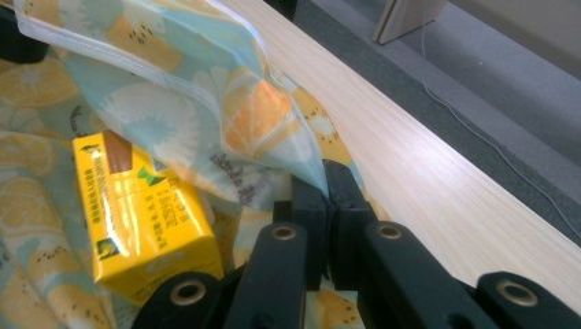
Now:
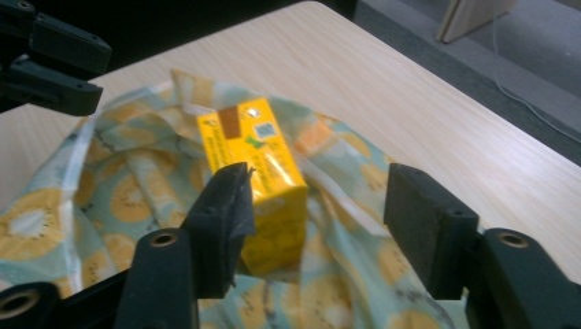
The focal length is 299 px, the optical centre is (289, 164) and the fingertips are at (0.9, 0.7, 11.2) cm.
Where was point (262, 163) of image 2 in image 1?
[156, 206]
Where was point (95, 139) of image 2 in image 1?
out of view
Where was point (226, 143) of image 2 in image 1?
[111, 177]
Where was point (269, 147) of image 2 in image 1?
[167, 182]
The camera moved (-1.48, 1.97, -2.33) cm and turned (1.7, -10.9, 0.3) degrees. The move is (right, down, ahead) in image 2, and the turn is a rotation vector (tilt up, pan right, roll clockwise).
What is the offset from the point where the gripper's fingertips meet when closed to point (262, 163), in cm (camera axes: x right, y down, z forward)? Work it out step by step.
Match in image 1: (156, 206)
Lens distortion: small
Corrected for the turn = (156, 206) rotated by (-1.7, 10.9, -0.3) degrees = (219, 213)
Disparity in y = 213 - 163 = 50 px
Pixels from centre = 213 - 164 = 49 px
Depth = (focal length · move down - pixels from centre · move ahead) / disparity = (299 · 1.97 - 49 · (-2.33)) / 50 = (589.03 - (-114.17)) / 50 = 703.2 / 50 = 14.1 cm
Right of the camera = (x - centre x) · depth / focal length = (262 - 289) · 14.1 / 299 = -1.3 cm
Down from the camera = (y - centre y) · depth / focal length = (163 - 164) · 14.1 / 299 = 0.0 cm
Offset = (right, down, depth) - fingertips = (-1.3, 0.0, 14.1) - (0.9, 0.7, 11.2) = (-2.2, -0.7, 2.9) cm
Between the fingers? no
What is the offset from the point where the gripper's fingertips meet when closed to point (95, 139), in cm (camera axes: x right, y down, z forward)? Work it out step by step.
Match in image 1: out of view, so can't triangulate
Depth by eye ≈ 24.1 cm
Right of the camera ≈ -15.9 cm
Down from the camera ≈ -2.1 cm
Offset = (right, down, depth) - fingertips = (-15.9, -2.1, 24.1) - (0.9, 0.7, 11.2) = (-16.8, -2.8, 12.9) cm
Between the fingers? no
